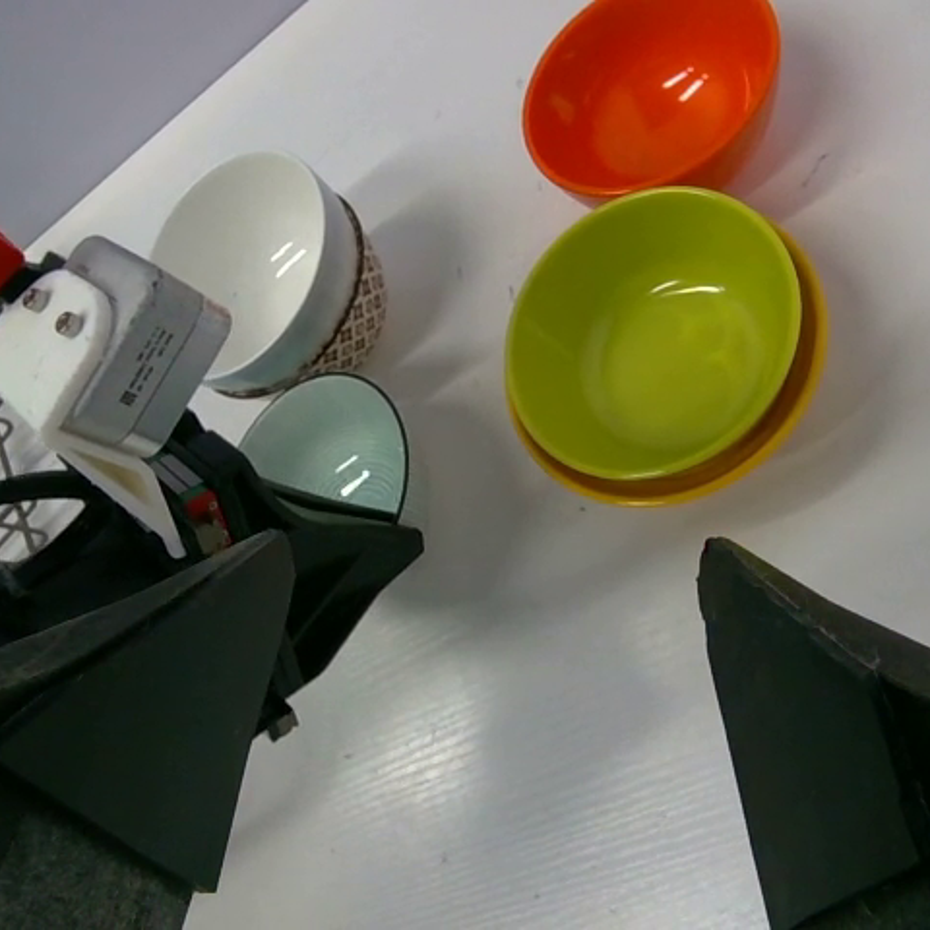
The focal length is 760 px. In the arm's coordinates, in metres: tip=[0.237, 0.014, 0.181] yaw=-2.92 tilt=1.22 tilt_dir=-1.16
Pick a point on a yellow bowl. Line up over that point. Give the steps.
Yellow bowl: pixel (657, 483)
Going straight down, the gripper lands at: (714, 625)
Gap right in the image ≈ -0.004 m
Gap up in the image ≈ 0.045 m
Image right, in the arm's axes = (cos(yaw), sin(yaw)) = (cos(-2.92), sin(-2.92)) = (-0.976, -0.220)
Image up, in the arm's axes = (-sin(yaw), cos(yaw)) = (0.220, -0.976)
Move = gap right * image right + gap up * image up = -0.004 * (-0.976, -0.220) + 0.045 * (0.220, -0.976) = (0.014, -0.043) m
New position = tip + move = (0.237, 0.014) + (0.014, -0.043) = (0.251, -0.029) m
Length of the move = sqrt(0.014^2 + (-0.043)^2) = 0.045 m
Lined up before moving (within 0.02 m)? 0.045 >= 0.02, so no
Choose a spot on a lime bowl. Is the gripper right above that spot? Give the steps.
Lime bowl: pixel (657, 328)
Going straight down, the gripper lands at: (714, 625)
Gap right in the image ≈ -0.010 m
Gap up in the image ≈ 0.120 m
Image right, in the arm's axes = (cos(yaw), sin(yaw)) = (cos(-2.92), sin(-2.92)) = (-0.976, -0.220)
Image up, in the arm's axes = (-sin(yaw), cos(yaw)) = (0.220, -0.976)
Move = gap right * image right + gap up * image up = -0.010 * (-0.976, -0.220) + 0.120 * (0.220, -0.976) = (0.036, -0.115) m
New position = tip + move = (0.237, 0.014) + (0.036, -0.115) = (0.273, -0.101) m
Length of the move = sqrt(0.036^2 + (-0.115)^2) = 0.121 m
Lined up (within 0.02 m)? 0.121 >= 0.02, so no
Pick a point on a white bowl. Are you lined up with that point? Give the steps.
White bowl: pixel (260, 262)
Going straight down, the gripper lands at: (714, 625)
Gap right in the image ≈ -0.203 m
Gap up in the image ≈ 0.184 m
Image right, in the arm's axes = (cos(yaw), sin(yaw)) = (cos(-2.92), sin(-2.92)) = (-0.976, -0.220)
Image up, in the arm's axes = (-sin(yaw), cos(yaw)) = (0.220, -0.976)
Move = gap right * image right + gap up * image up = -0.203 * (-0.976, -0.220) + 0.184 * (0.220, -0.976) = (0.239, -0.135) m
New position = tip + move = (0.237, 0.014) + (0.239, -0.135) = (0.476, -0.121) m
Length of the move = sqrt(0.239^2 + (-0.135)^2) = 0.274 m
Lined up (within 0.02 m)? 0.274 >= 0.02, so no
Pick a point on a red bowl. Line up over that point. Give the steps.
Red bowl: pixel (648, 95)
Going straight down, the gripper lands at: (714, 625)
Gap right in the image ≈ -0.006 m
Gap up in the image ≈ 0.234 m
Image right, in the arm's axes = (cos(yaw), sin(yaw)) = (cos(-2.92), sin(-2.92)) = (-0.976, -0.220)
Image up, in the arm's axes = (-sin(yaw), cos(yaw)) = (0.220, -0.976)
Move = gap right * image right + gap up * image up = -0.006 * (-0.976, -0.220) + 0.234 * (0.220, -0.976) = (0.057, -0.227) m
New position = tip + move = (0.237, 0.014) + (0.057, -0.227) = (0.294, -0.213) m
Length of the move = sqrt(0.057^2 + (-0.227)^2) = 0.234 m
Lined up before moving (within 0.02 m)? 0.234 >= 0.02, so no
